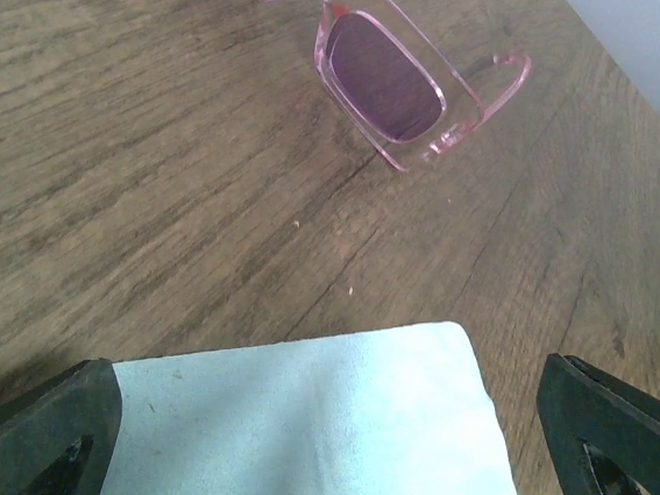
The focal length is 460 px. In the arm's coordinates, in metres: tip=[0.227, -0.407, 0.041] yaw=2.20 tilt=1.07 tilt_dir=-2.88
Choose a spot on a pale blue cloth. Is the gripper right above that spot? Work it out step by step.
Pale blue cloth: pixel (384, 412)
Where the gripper would land: (263, 404)
Gap right in the image ~ 0.040 m
Gap up in the image ~ 0.001 m
Image right, in the arm's axes = (cos(yaw), sin(yaw)) = (cos(2.20), sin(2.20)) = (-0.589, 0.808)
Image up, in the arm's axes = (-sin(yaw), cos(yaw)) = (-0.808, -0.589)
Move = gap right * image right + gap up * image up = 0.040 * (-0.589, 0.808) + 0.001 * (-0.808, -0.589) = (-0.024, 0.032) m
Target = tip + move = (0.227, -0.407) + (-0.024, 0.032) = (0.203, -0.375) m
Length of the move = sqrt((-0.024)**2 + 0.032**2) = 0.040 m
Lined up (within 0.02 m)? 0.040 >= 0.02, so no
